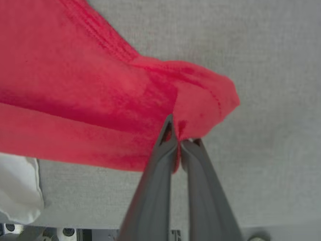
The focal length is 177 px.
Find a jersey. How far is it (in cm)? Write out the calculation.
Location: (54, 70)
Edges: (75, 163), (96, 11)
Apparent size = √((96 - 75)² + (163 - 11)²) = 153 px
Actual size ≈ 13.6 cm
Distance from the camera = focal length × actual size / apparent size = 177 × 13.6 / 153 = 15.7 cm
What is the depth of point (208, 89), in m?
0.15
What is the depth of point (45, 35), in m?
0.15
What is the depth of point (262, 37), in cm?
15.7
